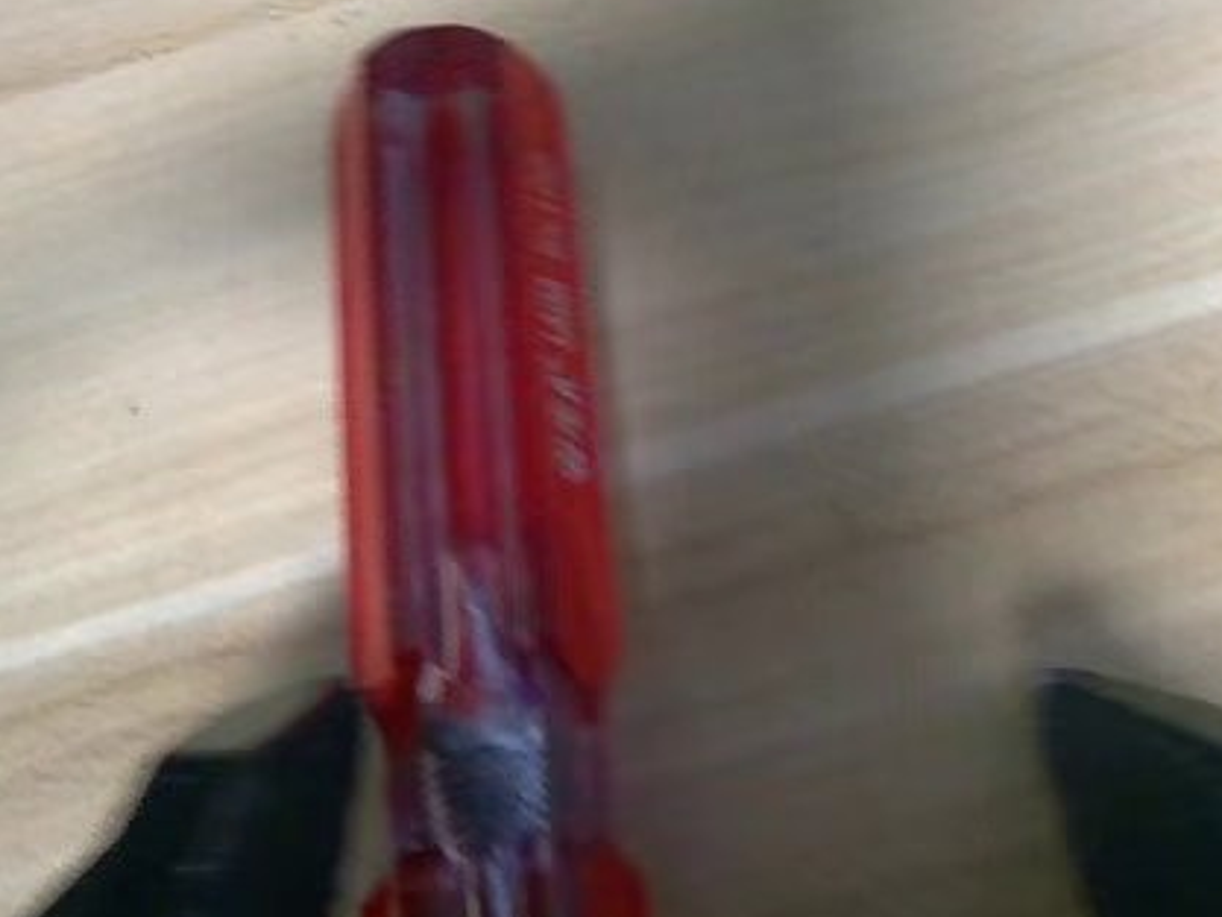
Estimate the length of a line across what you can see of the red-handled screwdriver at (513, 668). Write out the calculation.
Physical size ~ 2.3 cm
Edge pixels: (353, 675), (616, 664)
Size in the image = sqrt((616 - 353)**2 + (675 - 664)**2) = 263 px
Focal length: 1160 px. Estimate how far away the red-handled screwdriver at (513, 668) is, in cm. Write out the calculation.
Distance = focal length * physical size / size in the image = 1160 * 2.3 / 263 = 10.1 cm
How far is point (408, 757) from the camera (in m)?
0.098
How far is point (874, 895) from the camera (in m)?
0.104
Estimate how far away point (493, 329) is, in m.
0.105
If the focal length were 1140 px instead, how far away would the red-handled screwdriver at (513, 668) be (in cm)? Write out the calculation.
Distance = focal length * physical size / size in the image = 1140 * 2.3 / 263 = 10.0 cm
